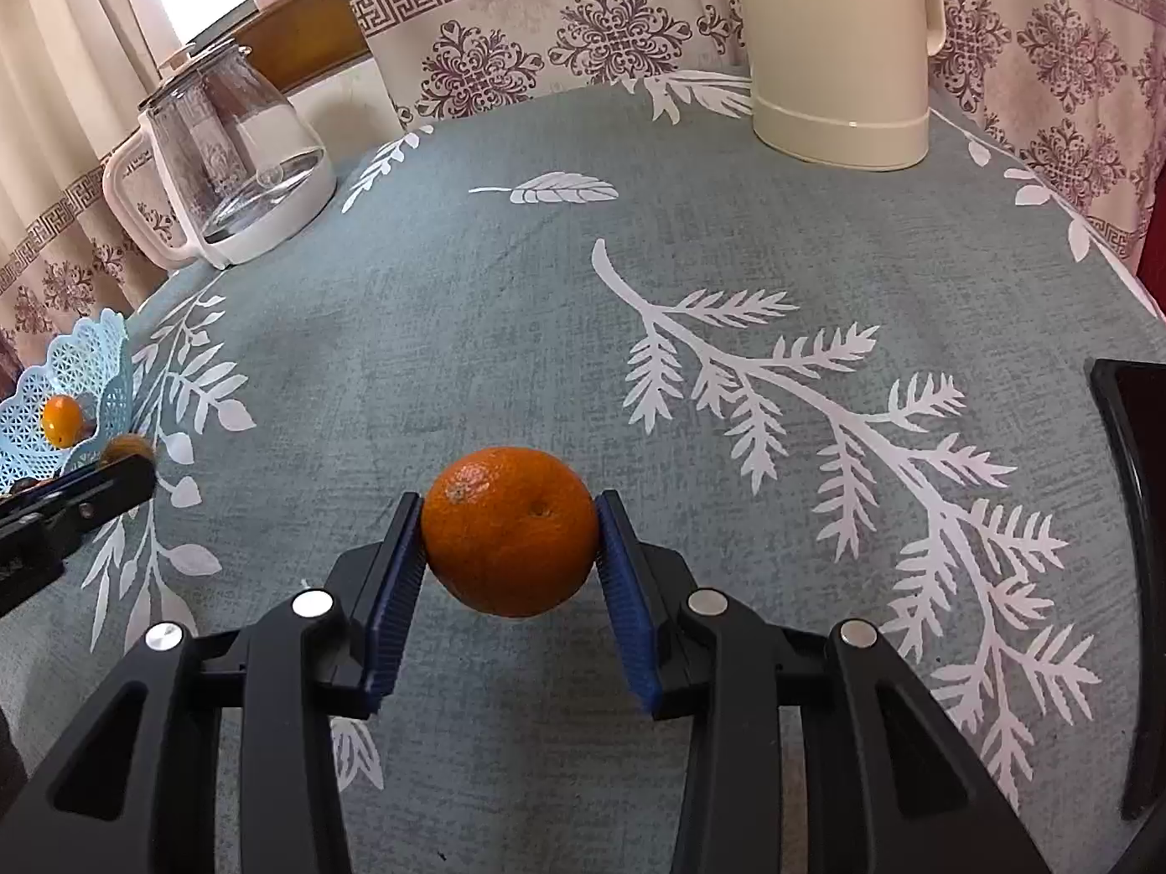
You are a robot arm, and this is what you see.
### If a crop box centered on the tangerine near column 507, row 518 were slid until it was centered on the cream thermos jug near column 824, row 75, would it slide left or right?
right

### On the horizontal interval spanning the centers of the cream thermos jug and the tangerine near column 507, row 518, which end, right or left, is the tangerine near column 507, row 518 at?
left

### Suppose the tangerine near column 507, row 518 and the cream thermos jug were aligned directly in front of the lens, one behind the other. Which would be hidden, the tangerine near column 507, row 518 or the cream thermos jug?
the cream thermos jug

### If a printer prints this photo starting from its top edge, which of the cream thermos jug or the tangerine near column 507, row 518 gets printed first?
the cream thermos jug

### Considering only the cream thermos jug and the tangerine near column 507, row 518, is the cream thermos jug in the background or the foreground?
the background

